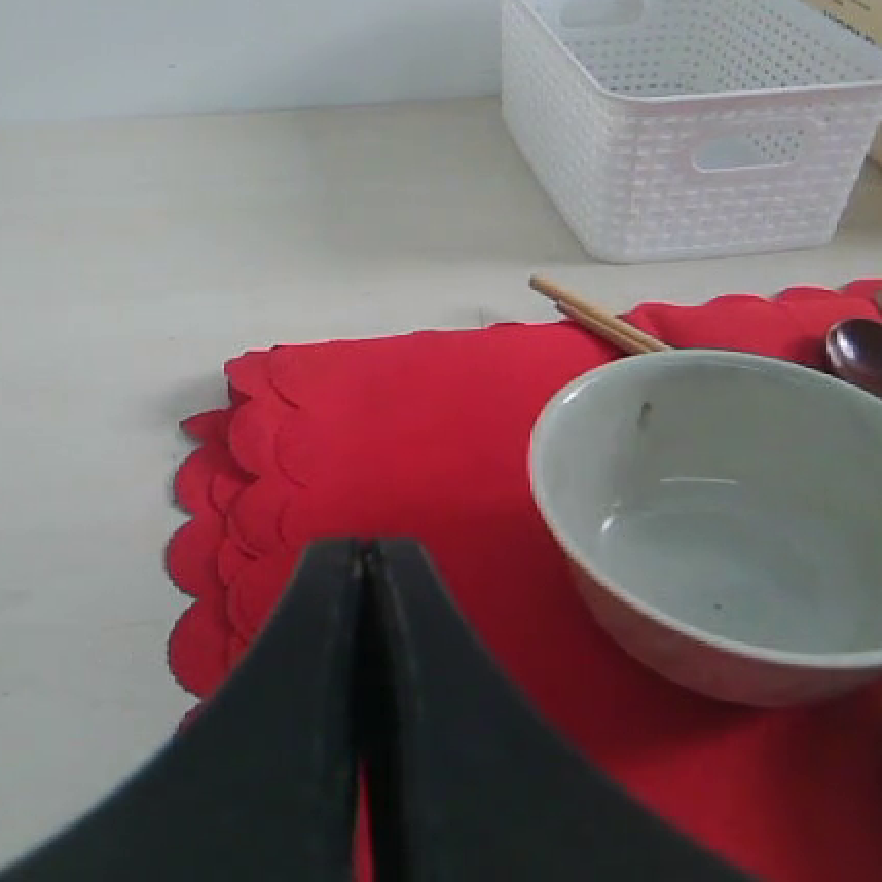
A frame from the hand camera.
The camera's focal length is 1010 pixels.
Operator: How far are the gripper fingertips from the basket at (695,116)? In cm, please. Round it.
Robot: 39 cm
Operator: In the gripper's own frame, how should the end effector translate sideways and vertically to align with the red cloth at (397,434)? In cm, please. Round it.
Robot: 1 cm right; 10 cm down
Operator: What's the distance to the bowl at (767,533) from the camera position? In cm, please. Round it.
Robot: 35 cm
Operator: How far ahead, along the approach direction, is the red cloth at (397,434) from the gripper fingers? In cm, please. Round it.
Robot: 25 cm
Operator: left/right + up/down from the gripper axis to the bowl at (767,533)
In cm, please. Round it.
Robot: 14 cm right; 11 cm down
